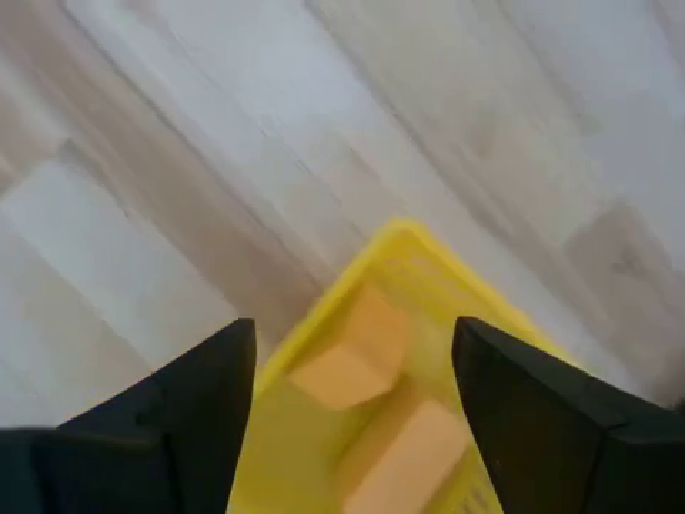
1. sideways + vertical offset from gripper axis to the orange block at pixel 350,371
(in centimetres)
It's 0.4 centimetres to the right and 5.3 centimetres down in the gripper's frame.
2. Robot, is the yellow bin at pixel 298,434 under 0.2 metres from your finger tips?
yes
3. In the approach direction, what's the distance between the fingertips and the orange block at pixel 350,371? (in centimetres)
Still 6.5 centimetres.
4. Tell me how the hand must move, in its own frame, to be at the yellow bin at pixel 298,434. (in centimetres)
The TCP reaches the yellow bin at pixel 298,434 after a tool-frame translation of 1.8 centimetres to the left, 9.5 centimetres down and 7.6 centimetres forward.
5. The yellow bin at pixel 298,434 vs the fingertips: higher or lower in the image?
The yellow bin at pixel 298,434 is lower in the image.
